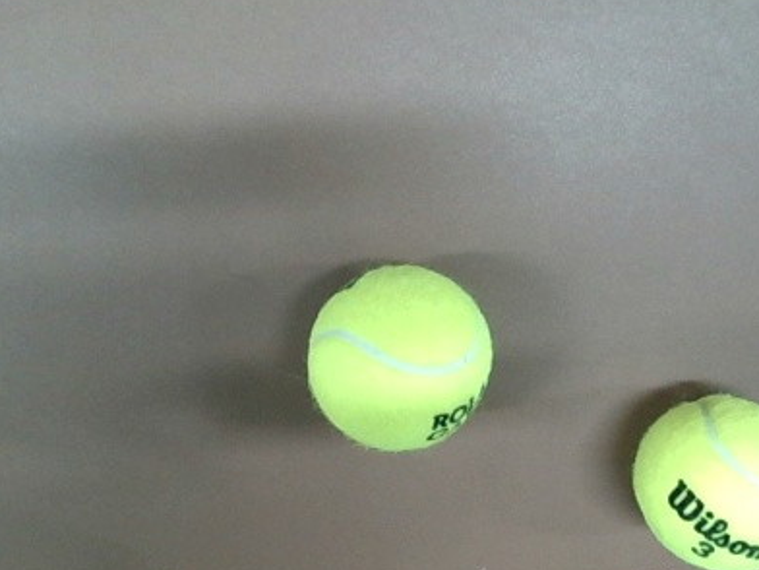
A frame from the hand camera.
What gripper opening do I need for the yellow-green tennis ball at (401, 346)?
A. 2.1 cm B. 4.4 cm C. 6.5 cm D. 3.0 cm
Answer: C
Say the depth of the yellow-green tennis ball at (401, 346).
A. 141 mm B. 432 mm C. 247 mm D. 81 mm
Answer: C
